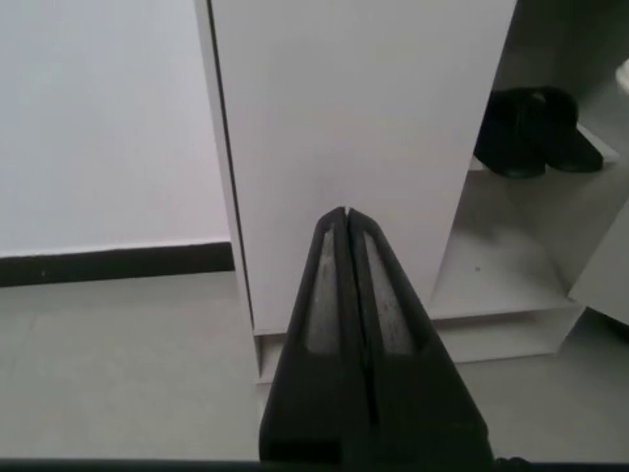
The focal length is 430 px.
How far away from the viewer does the spot at pixel (39, 95) sit, in inches?
Answer: Approx. 26.2 inches
Is the spot at pixel (199, 139) more distant from the camera than 20 inches?
Answer: Yes
how far is the spot at pixel (39, 95) from the spot at pixel (227, 251) in real life
[inches]
Answer: Approx. 16.6 inches
